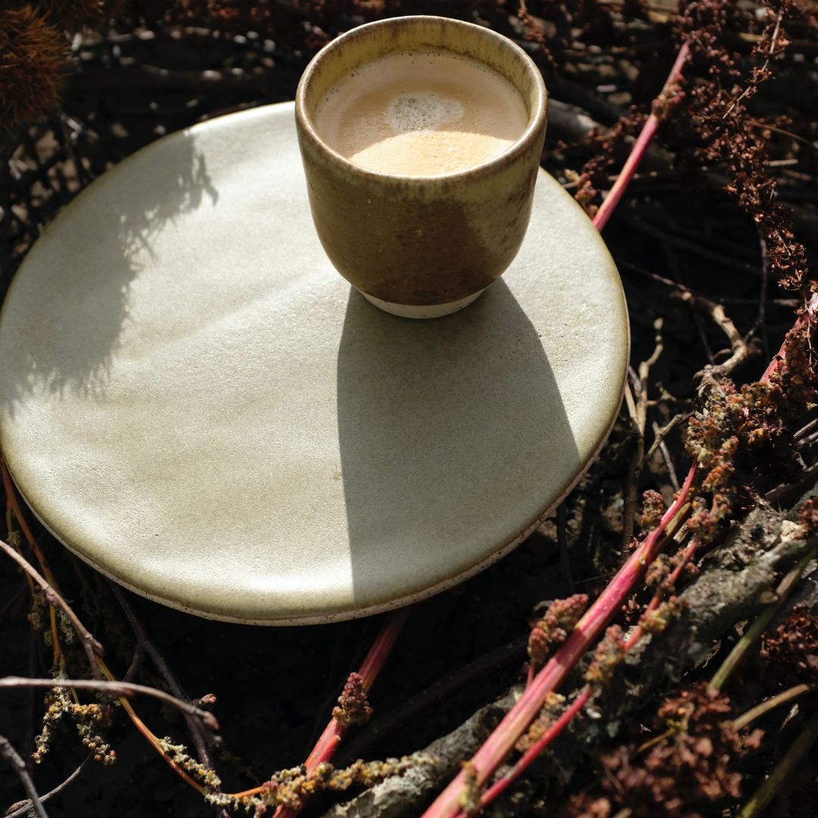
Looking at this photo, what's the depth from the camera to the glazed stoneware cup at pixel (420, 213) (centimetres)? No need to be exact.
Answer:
42 cm.
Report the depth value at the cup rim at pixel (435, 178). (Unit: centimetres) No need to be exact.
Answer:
41 cm.
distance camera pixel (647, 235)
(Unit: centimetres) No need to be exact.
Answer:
61 cm.
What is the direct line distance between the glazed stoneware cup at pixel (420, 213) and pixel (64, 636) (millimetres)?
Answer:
205 mm.
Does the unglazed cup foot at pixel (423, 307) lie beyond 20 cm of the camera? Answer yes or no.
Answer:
Yes.
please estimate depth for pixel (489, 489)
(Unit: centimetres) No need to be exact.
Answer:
45 cm.
